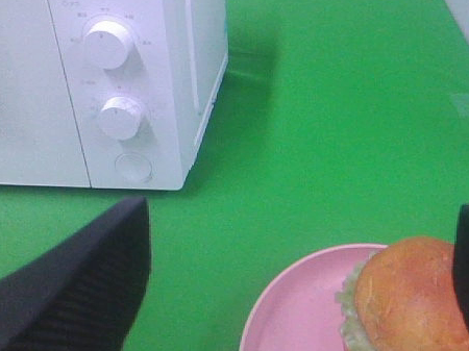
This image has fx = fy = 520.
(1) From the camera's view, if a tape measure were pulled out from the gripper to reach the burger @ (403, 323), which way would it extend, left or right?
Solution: right
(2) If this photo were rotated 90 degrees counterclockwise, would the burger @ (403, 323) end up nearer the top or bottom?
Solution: top
